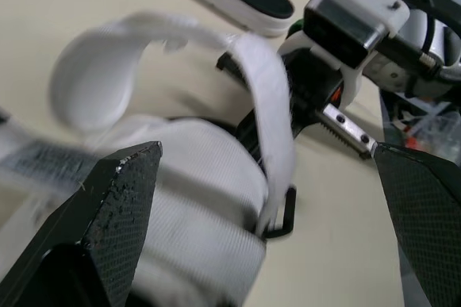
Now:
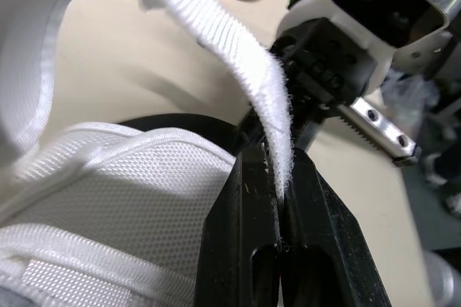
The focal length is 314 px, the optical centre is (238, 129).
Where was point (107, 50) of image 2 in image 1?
[154, 72]
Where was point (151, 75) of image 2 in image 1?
[184, 91]
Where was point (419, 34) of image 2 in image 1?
[363, 61]
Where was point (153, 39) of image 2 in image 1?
[188, 65]
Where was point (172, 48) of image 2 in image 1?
[202, 73]
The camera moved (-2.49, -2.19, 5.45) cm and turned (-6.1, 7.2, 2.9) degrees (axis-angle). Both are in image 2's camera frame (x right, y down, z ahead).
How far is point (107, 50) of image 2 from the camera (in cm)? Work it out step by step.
Match in image 1: (154, 72)
Lens distortion: small
With the camera's turn undone = (154, 72) rotated by (6.1, -7.2, -2.9) degrees = (103, 39)
Parallax in y = 39 - 50 = -11 px
Pixels from centre = 39 - 129 = -90 px
Depth = (focal length * move down - pixels from centre * move ahead) / parallax = (314 * (-2.19) - (-90) * 5.45) / (-11) = (-687.66 - (-490.5)) / (-11) = -197.16 / (-11) = 17.9 cm
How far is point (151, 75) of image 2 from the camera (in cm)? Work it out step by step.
Match in image 1: (184, 91)
Lens distortion: small
With the camera's turn undone = (184, 91) rotated by (6.1, -7.2, -2.9) degrees = (138, 59)
Parallax in y = 59 - 75 = -16 px
Pixels from centre = 59 - 129 = -70 px
Depth = (focal length * move down - pixels from centre * move ahead) / parallax = (314 * (-2.19) - (-70) * 5.45) / (-16) = (-687.66 - (-381.5)) / (-16) = -306.16 / (-16) = 19.1 cm
